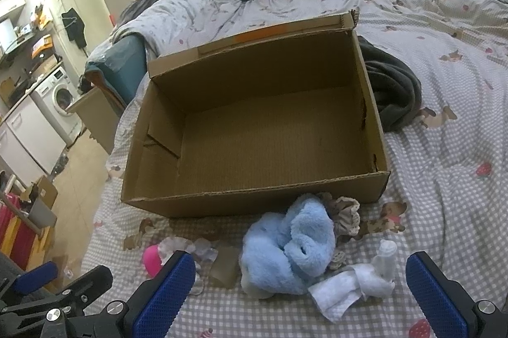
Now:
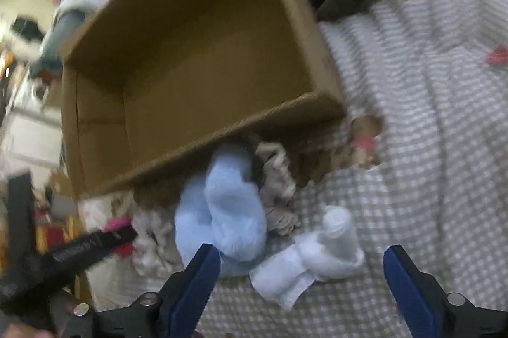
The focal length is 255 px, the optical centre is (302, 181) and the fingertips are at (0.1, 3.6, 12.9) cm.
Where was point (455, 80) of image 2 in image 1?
[454, 184]
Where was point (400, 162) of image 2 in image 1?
[418, 229]
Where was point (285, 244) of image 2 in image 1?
[338, 272]
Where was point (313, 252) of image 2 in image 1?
[364, 273]
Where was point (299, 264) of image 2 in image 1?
[352, 283]
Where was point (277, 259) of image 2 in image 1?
[334, 279]
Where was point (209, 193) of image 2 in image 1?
[299, 221]
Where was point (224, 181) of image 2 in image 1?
[316, 213]
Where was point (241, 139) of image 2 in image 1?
[317, 193]
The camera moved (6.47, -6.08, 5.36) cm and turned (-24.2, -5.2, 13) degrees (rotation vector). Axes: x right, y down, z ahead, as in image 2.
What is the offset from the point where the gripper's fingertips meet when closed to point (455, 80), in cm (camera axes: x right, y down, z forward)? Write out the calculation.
Same point in image 1: (454, 184)
Lens distortion: too large to triangulate
Depth by eye ~ 15.4 cm
Right of the camera ~ 11.5 cm
Down from the camera ~ -7.6 cm
Offset = (right, down, depth) - fingertips = (11.5, -7.6, 15.4) - (0.1, 3.6, 12.9) = (11.4, -11.2, 2.5) cm
Between the fingers? no
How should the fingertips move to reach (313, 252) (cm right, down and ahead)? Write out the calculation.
Same point in image 1: (364, 273)
Lens distortion: small
With the camera's turn undone = (364, 273) rotated by (24.2, 5.2, -13) degrees = (393, 145)
Shift in y = 145 - 252 = -107 px
Pixels from centre = 145 - 181 = -36 px
Depth = (focal length * move down - pixels from centre * move ahead) / shift = (255 * (-6.08) - (-36) * 5.36) / (-107) = (-1550.4 - (-192.96)) / (-107) = -1357.44 / (-107) = 12.7 cm
Right of the camera ~ 0.5 cm
Down from the camera ~ 3.7 cm
Offset = (right, down, depth) - fingertips = (0.5, 3.7, 12.7) - (0.1, 3.6, 12.9) = (0.4, 0.1, -0.2) cm
Between the fingers? yes
